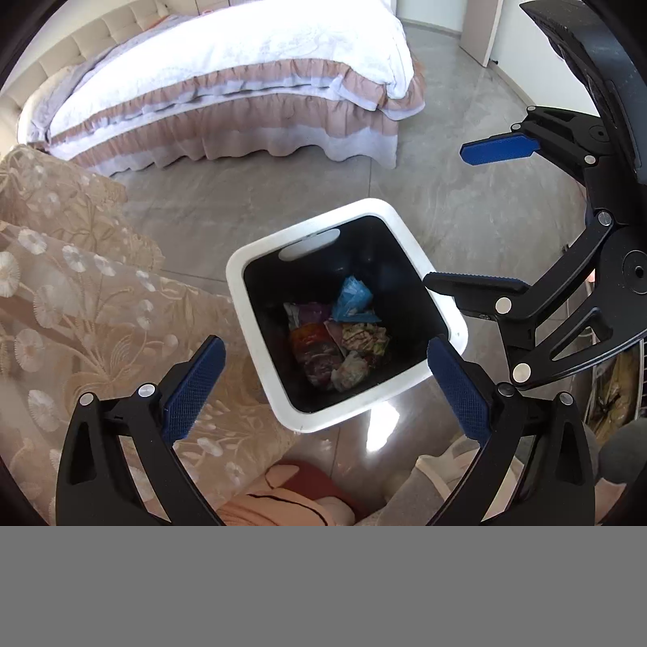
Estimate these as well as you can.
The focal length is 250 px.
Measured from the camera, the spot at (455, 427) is 406 mm away.
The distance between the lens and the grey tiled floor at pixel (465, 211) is 620 mm.
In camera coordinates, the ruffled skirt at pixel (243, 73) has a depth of 415 mm.
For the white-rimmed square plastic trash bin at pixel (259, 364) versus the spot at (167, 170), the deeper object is the spot at (167, 170).
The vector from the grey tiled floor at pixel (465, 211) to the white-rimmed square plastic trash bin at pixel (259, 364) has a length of 669 mm.
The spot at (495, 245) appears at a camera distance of 572 mm.
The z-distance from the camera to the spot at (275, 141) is 645 mm.
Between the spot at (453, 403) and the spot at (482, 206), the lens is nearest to the spot at (453, 403).
